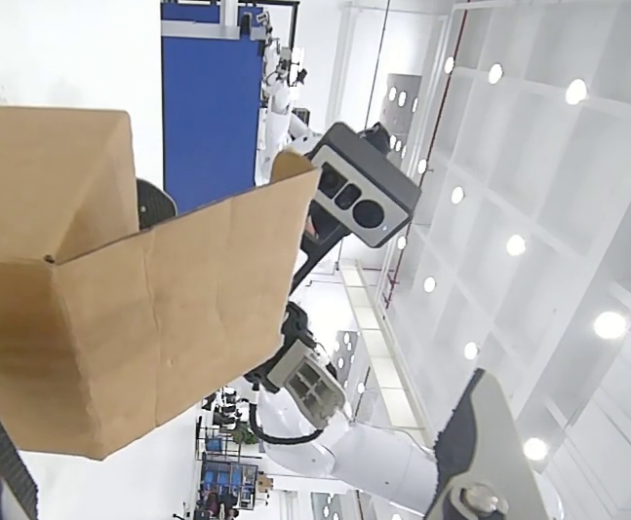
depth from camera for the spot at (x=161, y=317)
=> 0.12 m
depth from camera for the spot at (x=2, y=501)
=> 0.06 m
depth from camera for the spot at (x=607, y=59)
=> 5.60 m
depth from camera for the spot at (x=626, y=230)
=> 5.10 m
